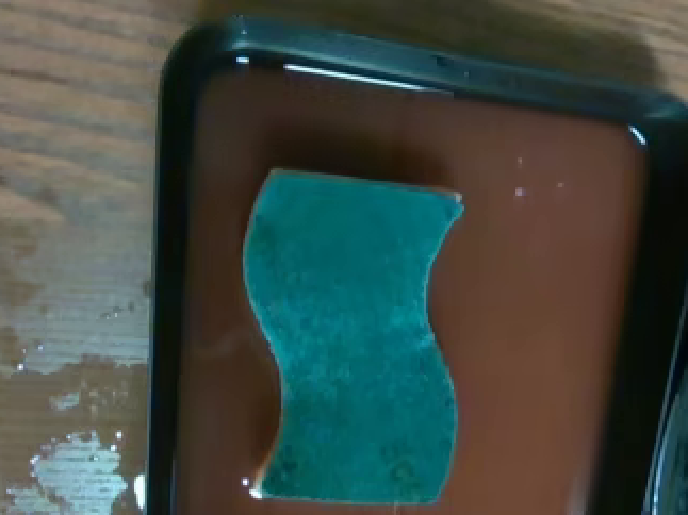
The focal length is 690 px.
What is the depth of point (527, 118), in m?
0.264
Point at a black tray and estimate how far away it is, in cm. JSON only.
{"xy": [271, 43], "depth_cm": 22.6}
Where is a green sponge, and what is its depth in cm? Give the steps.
Position in the image: (346, 233)
Edge pixels: (344, 501), (353, 179)
Size in the image = sqrt((353 - 344)^2 + (501 - 179)^2) = 322 px
Actual size: about 11.3 cm
Depth = focal length * actual size / size in the image = 690 * 11.3 / 322 = 24.2 cm
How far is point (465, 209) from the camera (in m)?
0.266
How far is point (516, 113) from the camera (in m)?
0.262
